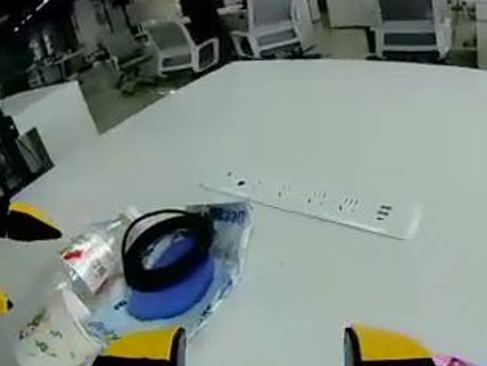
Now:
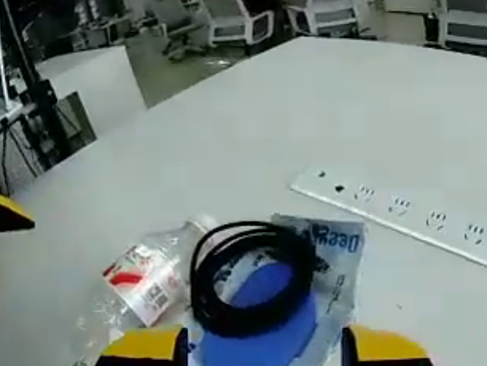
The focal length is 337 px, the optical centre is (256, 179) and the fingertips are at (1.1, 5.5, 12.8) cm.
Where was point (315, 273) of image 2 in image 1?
[213, 242]
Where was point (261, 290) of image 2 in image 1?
[173, 258]
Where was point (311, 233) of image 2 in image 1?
[209, 213]
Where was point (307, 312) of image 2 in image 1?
[206, 270]
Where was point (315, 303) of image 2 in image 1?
[214, 264]
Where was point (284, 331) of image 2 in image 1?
[187, 284]
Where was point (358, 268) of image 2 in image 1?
[244, 235]
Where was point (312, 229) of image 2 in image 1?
[210, 211]
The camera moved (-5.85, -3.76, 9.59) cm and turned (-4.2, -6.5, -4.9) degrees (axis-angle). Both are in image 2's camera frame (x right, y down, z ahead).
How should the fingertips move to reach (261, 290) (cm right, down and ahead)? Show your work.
Same point in image 1: (173, 258)
Lens distortion: small
Without the rotation = (173, 258) rotated by (4.2, 6.5, 4.9) degrees = (208, 225)
Parallax in y = 225 - 290 = -65 px
Pixels from centre = 225 - 179 = 46 px
Depth = (focal length * move down - pixels from centre * move ahead) / parallax = (337 * (-3.76) - 46 * 9.59) / (-65) = (-1267.12 - 441.14) / (-65) = -1708.26 / (-65) = 26.3 cm
Right of the camera: about 0.4 cm
Down from the camera: about 9.0 cm
Offset = (right, down, depth) - fingertips = (0.4, 9.0, 26.3) - (1.1, 5.5, 12.8) = (-0.7, 3.5, 13.5) cm
Is that point where the fingertips would close? no
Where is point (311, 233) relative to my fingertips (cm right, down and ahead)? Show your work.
Same point in image 1: (209, 213)
Lens distortion: small
Without the rotation = (209, 213) rotated by (4.2, 6.5, 4.9) degrees = (246, 186)
Parallax in x = 246 - 311 = -65 px
Pixels from centre = 246 - 256 = -10 px
Depth = (focal length * move right - pixels from centre * move ahead) / parallax = (337 * (-5.85) - (-10) * 9.59) / (-65) = (-1971.45 - (-95.9)) / (-65) = -1875.55 / (-65) = 28.9 cm
Right of the camera = (x - centre x) * depth / focal length = (311 - 256) * 28.9 / 337 = 4.7 cm
Down from the camera = (y - centre y) * depth / focal length = (233 - 179) * 28.9 / 337 = 4.6 cm
Offset = (right, down, depth) - fingertips = (4.7, 4.6, 28.9) - (1.1, 5.5, 12.8) = (3.6, -0.9, 16.1) cm
Is that point where the fingertips would close? no
